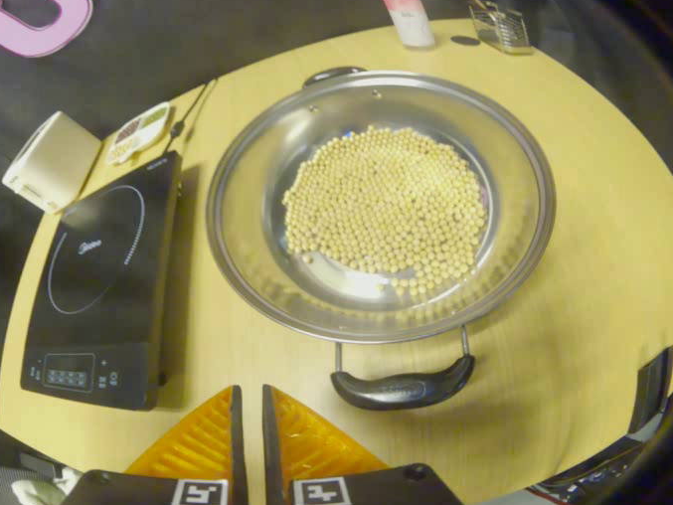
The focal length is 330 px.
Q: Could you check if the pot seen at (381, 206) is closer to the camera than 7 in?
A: no
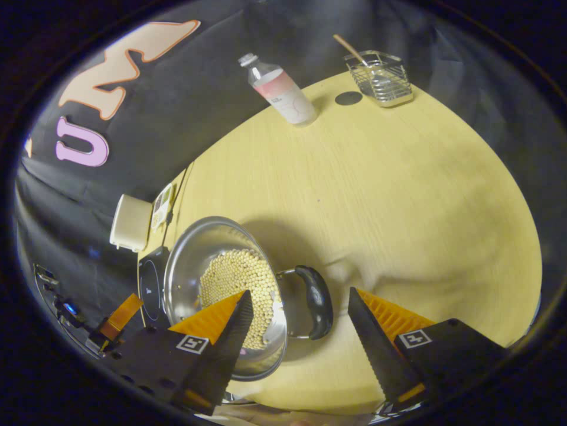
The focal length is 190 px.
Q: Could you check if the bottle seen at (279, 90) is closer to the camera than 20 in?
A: yes
